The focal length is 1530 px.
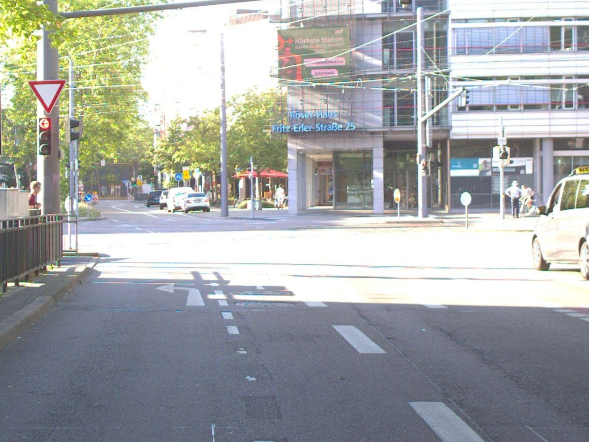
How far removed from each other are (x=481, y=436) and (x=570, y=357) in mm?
4789

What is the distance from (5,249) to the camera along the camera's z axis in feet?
62.9

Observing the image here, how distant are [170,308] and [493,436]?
1007 centimetres

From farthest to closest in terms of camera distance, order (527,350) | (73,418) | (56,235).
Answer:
(56,235), (527,350), (73,418)

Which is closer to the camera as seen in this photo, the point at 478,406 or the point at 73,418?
the point at 73,418

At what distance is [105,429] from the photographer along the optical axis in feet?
32.1

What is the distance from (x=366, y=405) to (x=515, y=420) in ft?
3.72

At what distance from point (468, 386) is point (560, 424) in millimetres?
1892

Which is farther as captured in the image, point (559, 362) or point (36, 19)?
point (36, 19)

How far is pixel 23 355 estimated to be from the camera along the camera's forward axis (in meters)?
13.9

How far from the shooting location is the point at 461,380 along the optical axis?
40.8ft

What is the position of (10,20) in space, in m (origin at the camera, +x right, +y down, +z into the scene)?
(-4.68, -3.28, 25.10)

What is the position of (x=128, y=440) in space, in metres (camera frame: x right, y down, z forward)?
(-1.02, 1.33, 9.34)

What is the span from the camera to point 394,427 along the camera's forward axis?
997cm

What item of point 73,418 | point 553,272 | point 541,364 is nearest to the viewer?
point 73,418

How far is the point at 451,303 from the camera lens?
68.0 feet

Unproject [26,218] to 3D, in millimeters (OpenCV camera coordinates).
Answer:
(-3805, -27, 21655)

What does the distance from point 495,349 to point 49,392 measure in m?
5.13

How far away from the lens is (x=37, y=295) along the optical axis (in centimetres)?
1998

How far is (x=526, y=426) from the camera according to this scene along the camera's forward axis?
33.1 ft

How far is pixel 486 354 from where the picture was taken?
14.4m

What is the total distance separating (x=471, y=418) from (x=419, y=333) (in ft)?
20.2

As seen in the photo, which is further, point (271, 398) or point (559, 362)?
point (559, 362)
